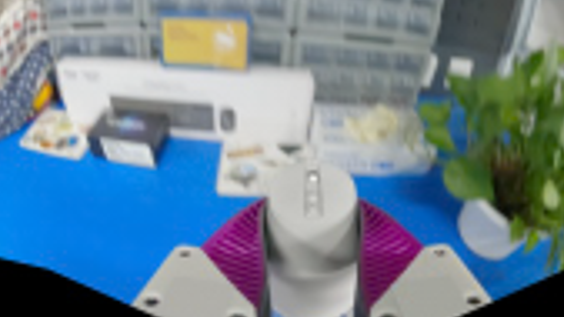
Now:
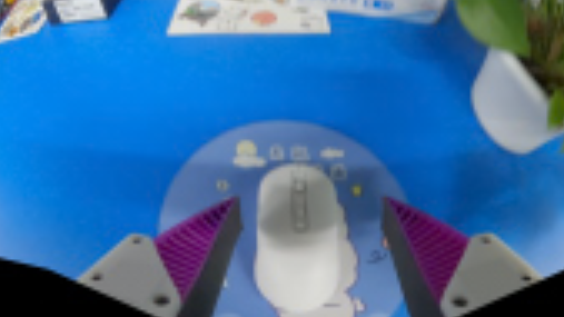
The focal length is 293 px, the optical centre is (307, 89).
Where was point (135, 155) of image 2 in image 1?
hidden
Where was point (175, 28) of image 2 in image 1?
[222, 188]
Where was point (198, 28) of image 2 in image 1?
[243, 190]
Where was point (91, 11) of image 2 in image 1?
[141, 159]
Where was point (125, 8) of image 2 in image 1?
[170, 159]
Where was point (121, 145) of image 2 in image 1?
hidden
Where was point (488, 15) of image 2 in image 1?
[465, 181]
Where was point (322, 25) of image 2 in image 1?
hidden
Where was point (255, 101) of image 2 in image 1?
hidden
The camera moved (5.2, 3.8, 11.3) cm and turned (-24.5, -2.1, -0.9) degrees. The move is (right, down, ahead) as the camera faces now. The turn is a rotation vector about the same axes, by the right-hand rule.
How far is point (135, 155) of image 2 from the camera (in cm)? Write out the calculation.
Match in image 1: hidden, so can't triangulate
Estimated depth ≈ 23.8 cm
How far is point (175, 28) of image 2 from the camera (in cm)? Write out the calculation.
Match in image 1: (222, 188)
Lens distortion: too large to triangulate
Estimated depth ≈ 34.4 cm
